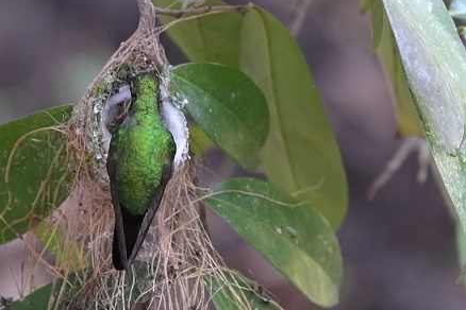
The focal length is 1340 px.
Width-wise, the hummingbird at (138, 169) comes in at 0.9 inches.
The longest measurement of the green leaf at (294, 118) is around 3.8 inches.
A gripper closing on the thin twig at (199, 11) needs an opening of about 0.1 inches.
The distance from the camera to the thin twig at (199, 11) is 19.1 inches.
